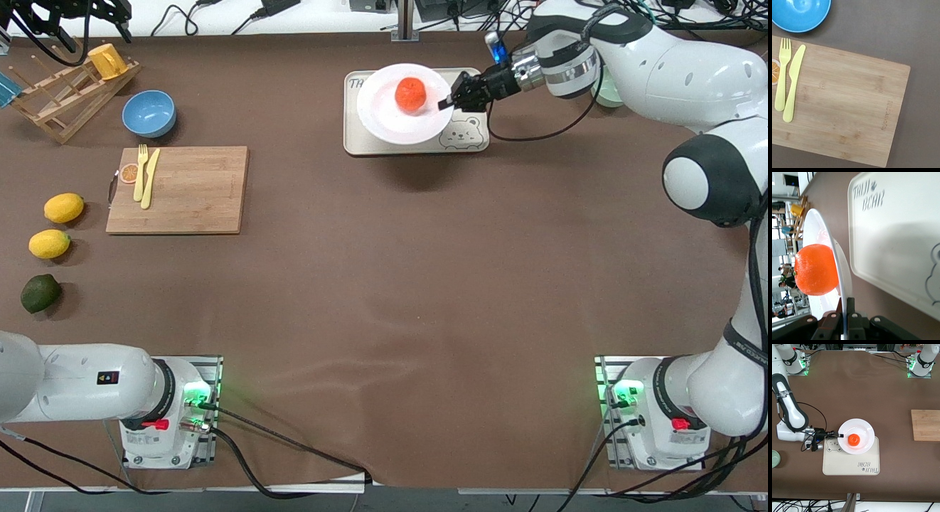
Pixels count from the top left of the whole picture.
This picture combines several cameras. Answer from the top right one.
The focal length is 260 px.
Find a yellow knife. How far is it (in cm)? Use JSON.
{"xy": [793, 82], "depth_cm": 55.9}
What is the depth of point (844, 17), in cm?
55.6
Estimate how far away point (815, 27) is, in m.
0.56
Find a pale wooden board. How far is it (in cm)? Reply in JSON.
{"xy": [839, 106], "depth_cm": 57.0}
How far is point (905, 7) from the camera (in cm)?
55.3
